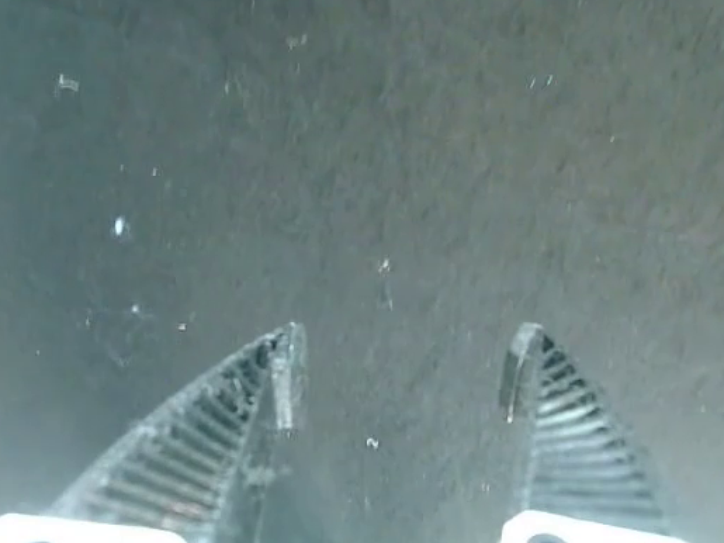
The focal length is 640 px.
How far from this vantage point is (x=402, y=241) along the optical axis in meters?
0.269

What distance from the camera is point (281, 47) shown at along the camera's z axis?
0.254 meters

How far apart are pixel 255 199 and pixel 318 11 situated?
0.080 meters

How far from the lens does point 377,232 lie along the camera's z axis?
26.8 centimetres

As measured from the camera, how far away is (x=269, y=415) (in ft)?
0.372

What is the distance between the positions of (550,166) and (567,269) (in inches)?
1.71

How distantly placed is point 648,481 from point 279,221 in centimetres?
19.6

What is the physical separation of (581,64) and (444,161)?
0.065 metres

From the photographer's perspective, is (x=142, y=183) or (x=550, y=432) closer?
(x=550, y=432)

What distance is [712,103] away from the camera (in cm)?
26.1

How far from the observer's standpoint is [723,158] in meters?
0.265

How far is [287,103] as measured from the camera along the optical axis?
0.258 meters

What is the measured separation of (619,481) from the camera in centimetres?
9.3

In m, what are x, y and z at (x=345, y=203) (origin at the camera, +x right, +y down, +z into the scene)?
(-0.007, -0.029, 0.266)

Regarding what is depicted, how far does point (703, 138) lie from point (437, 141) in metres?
0.106

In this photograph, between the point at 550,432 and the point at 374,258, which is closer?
the point at 550,432

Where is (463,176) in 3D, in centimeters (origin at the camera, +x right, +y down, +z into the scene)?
(4.2, -3.9, 26.4)

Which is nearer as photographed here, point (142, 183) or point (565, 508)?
point (565, 508)

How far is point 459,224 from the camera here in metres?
0.268

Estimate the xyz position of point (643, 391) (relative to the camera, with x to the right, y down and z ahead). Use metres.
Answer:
(0.120, 0.051, 0.283)

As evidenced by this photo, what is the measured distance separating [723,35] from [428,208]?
0.133m
